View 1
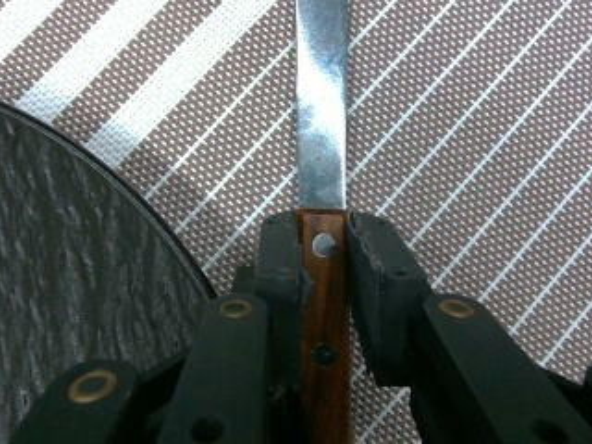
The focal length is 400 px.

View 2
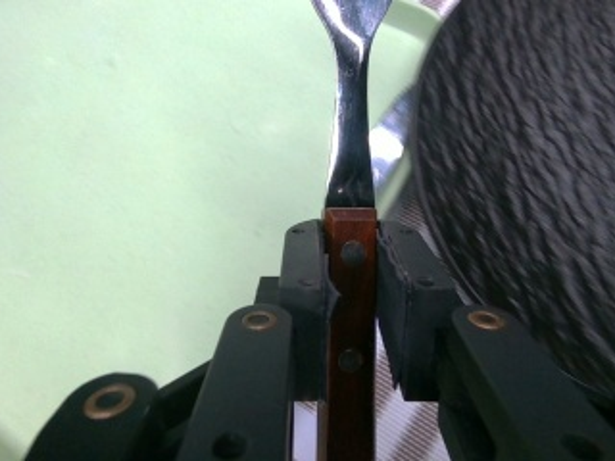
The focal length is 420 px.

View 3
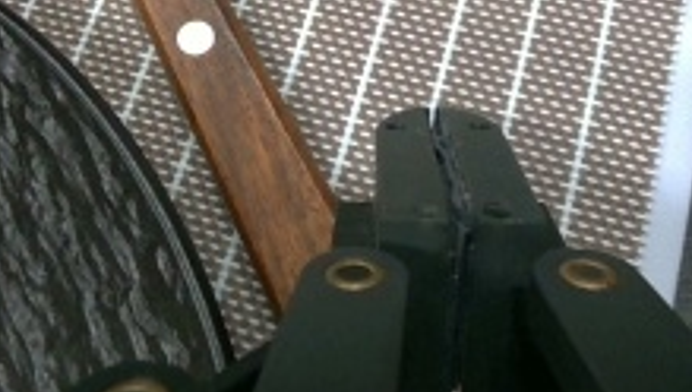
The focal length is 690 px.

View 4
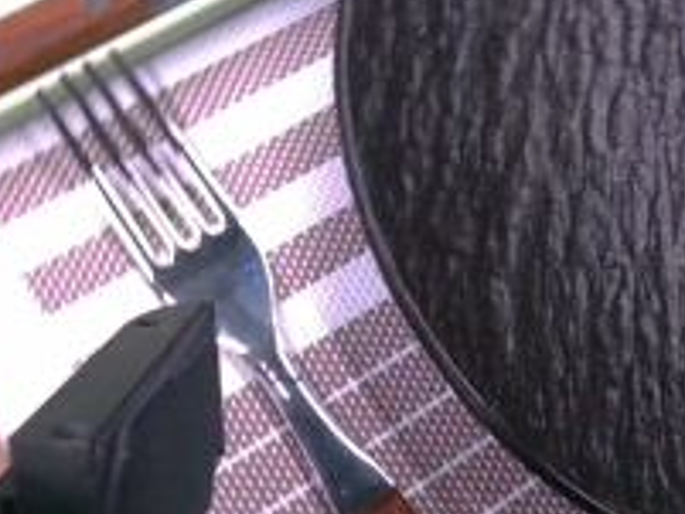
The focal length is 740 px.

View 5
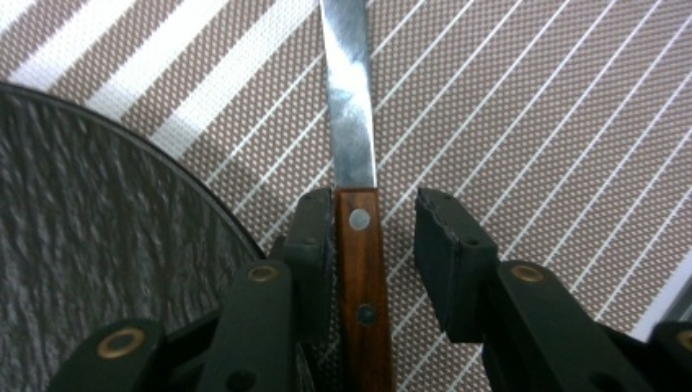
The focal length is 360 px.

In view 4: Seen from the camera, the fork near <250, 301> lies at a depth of 16.0 cm.
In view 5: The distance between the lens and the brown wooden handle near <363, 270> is 8.6 cm.
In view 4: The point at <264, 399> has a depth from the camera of 15.6 cm.
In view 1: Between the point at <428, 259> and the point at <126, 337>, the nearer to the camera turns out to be the point at <126, 337>.
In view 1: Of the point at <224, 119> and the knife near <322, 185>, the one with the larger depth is the point at <224, 119>.
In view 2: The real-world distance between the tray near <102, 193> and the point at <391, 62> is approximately 15.3 cm.
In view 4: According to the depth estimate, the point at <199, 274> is 16.2 cm from the camera.
